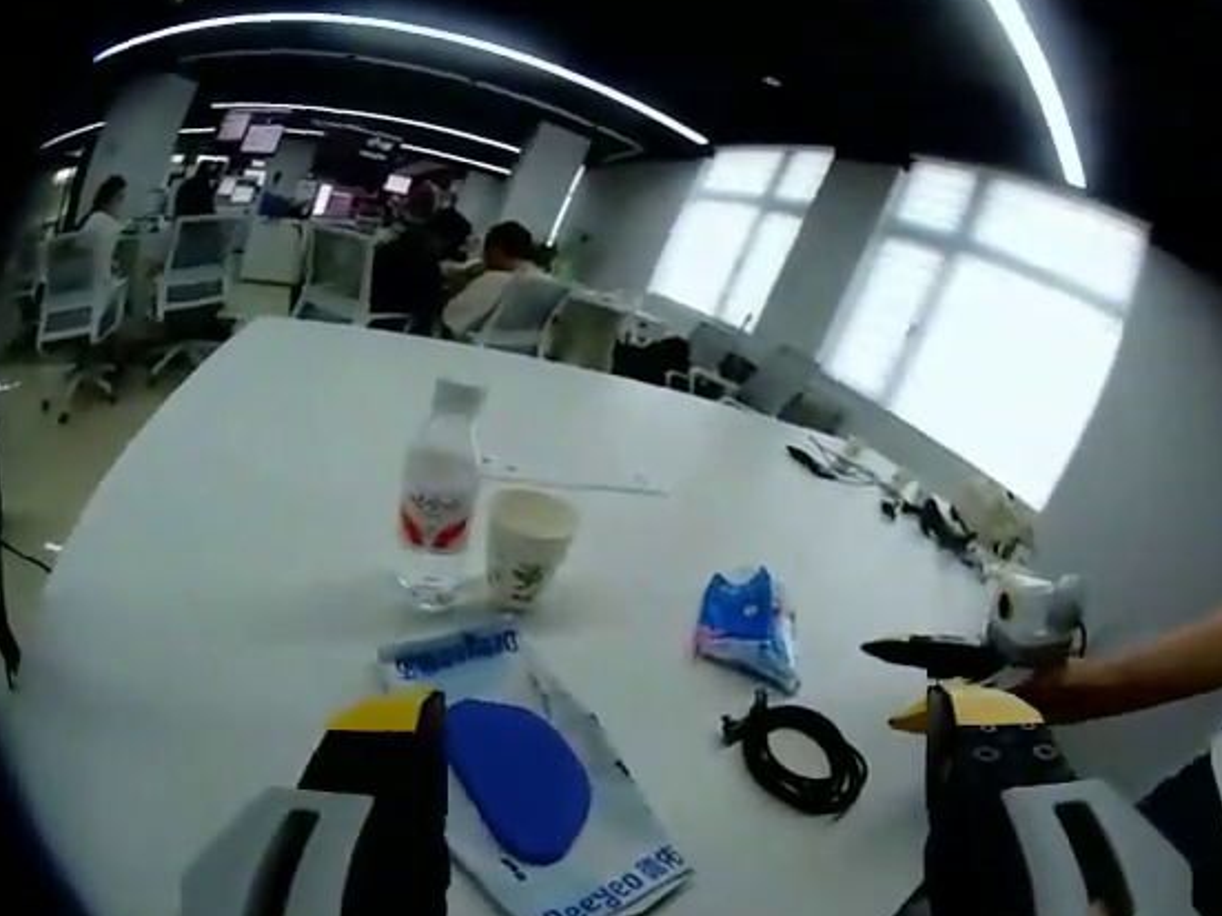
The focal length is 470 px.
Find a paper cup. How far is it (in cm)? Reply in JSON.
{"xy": [528, 524], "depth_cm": 34.2}
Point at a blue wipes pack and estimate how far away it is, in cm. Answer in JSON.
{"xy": [746, 615], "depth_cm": 45.8}
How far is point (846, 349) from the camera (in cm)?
274.0
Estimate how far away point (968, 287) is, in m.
2.101
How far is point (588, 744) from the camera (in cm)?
26.7
